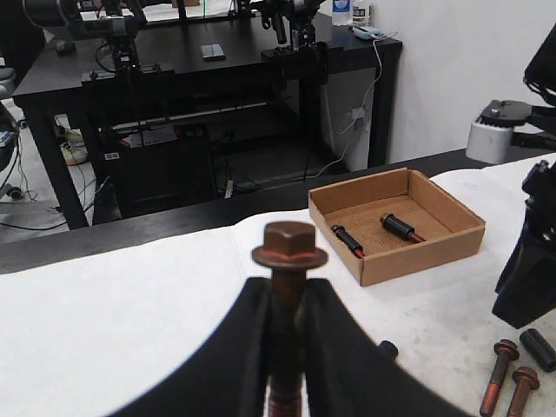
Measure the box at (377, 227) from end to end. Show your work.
Real span ≈ 16.9 cm
Opposite edges: (329, 241), (461, 203)
Span in the image = √((461 − 329)² + (241 − 203)²) = 137 px
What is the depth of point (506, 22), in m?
1.001
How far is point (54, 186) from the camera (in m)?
1.334
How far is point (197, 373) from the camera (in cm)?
7.2
